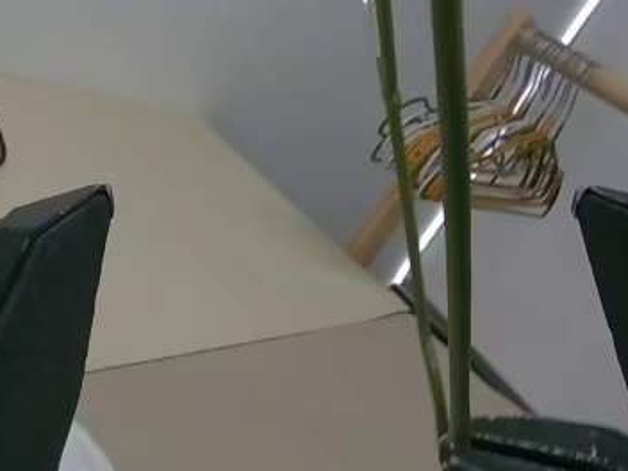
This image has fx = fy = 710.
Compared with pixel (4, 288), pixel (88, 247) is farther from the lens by 0.026 m.
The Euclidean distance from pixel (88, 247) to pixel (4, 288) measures 0.026 m.
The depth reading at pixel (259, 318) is 0.561 m.
